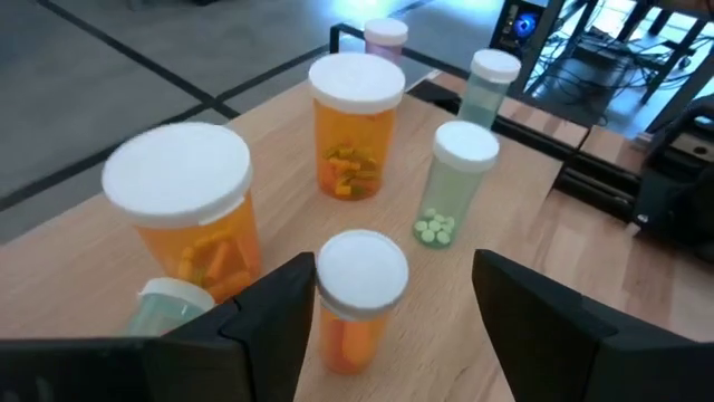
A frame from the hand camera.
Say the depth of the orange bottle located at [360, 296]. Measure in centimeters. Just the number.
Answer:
10
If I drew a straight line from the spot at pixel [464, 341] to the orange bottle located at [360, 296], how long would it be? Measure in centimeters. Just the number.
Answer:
8
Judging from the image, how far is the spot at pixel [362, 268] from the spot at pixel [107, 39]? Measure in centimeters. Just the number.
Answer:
298
